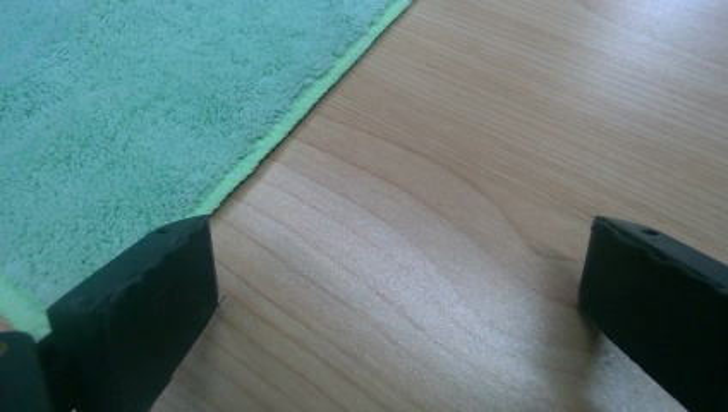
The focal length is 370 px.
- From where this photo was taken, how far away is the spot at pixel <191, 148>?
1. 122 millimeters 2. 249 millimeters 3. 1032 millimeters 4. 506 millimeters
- 1
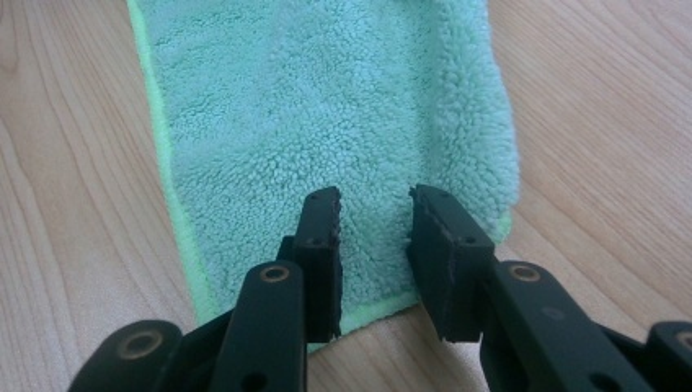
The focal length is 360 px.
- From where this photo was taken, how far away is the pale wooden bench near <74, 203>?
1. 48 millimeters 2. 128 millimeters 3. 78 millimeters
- 2
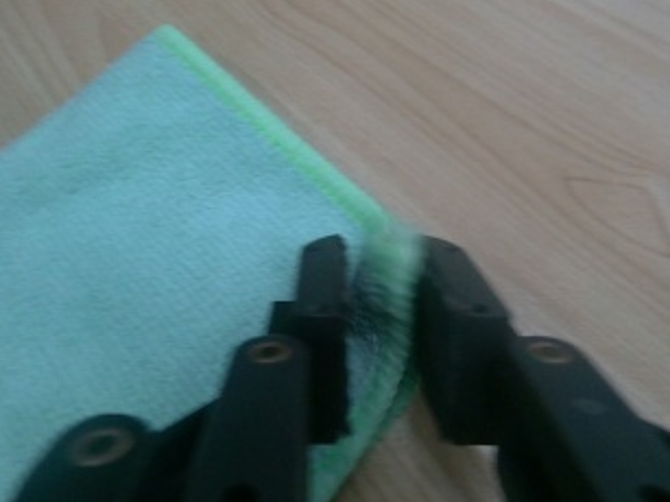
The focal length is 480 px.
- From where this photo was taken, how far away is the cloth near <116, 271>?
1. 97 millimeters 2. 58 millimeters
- 1
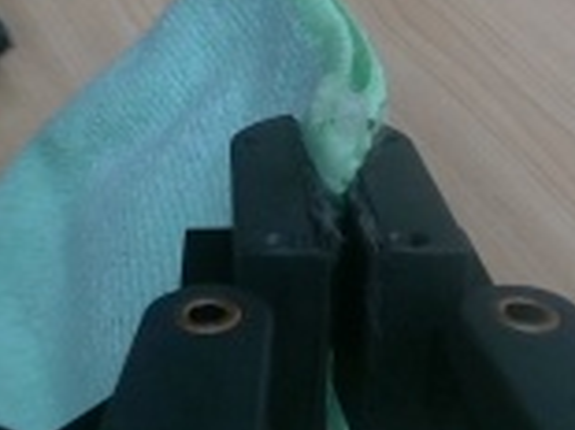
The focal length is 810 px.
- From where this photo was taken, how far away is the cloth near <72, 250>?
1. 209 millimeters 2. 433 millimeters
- 1
